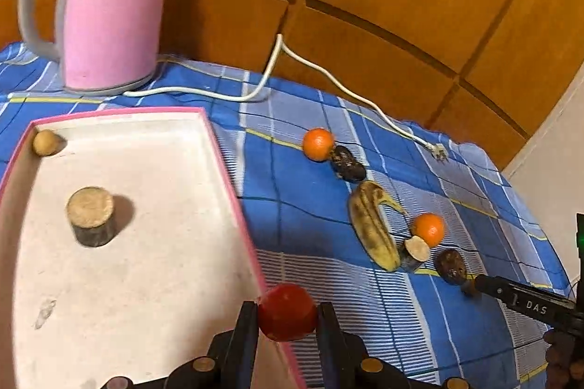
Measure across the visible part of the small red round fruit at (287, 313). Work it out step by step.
Physical size ≈ 2.4 cm
Edges: (287, 283), (287, 340)
Size in pixels = 340 - 283 = 57 px
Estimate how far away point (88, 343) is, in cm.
13.4
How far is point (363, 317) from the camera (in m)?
0.218
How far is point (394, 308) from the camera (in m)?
0.238
